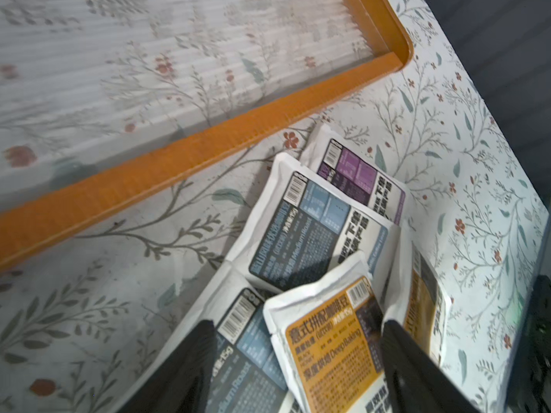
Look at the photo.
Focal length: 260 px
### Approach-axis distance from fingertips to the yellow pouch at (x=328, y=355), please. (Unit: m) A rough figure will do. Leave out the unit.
0.04

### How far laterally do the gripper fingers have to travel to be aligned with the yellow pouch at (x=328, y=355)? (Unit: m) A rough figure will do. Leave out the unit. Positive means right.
+0.02

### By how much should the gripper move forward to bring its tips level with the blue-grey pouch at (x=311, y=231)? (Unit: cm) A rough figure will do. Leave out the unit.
10

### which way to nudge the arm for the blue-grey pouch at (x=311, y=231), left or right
right

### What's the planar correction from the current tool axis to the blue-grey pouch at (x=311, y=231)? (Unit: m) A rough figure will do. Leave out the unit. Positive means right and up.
(+0.01, -0.03)

